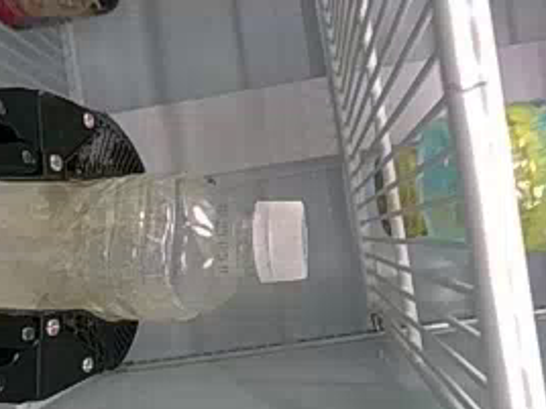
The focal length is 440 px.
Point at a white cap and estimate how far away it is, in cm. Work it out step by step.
Pixel: (278, 216)
Opposite edges: (280, 202), (280, 281)
Apparent span = 281 - 202 = 79 px
Actual span ≈ 2.9 cm
Distance = focal length * actual span / apparent span = 440 * 2.9 / 79 = 16.2 cm
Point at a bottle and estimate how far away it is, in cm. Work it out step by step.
Pixel: (137, 247)
Opposite edges: (111, 180), (111, 320)
Apparent span = 320 - 180 = 140 px
Actual span ≈ 4.8 cm
Distance = focal length * actual span / apparent span = 440 * 4.8 / 140 = 15.1 cm
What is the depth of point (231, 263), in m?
0.154
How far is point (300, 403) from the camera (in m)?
0.294
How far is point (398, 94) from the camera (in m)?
0.457
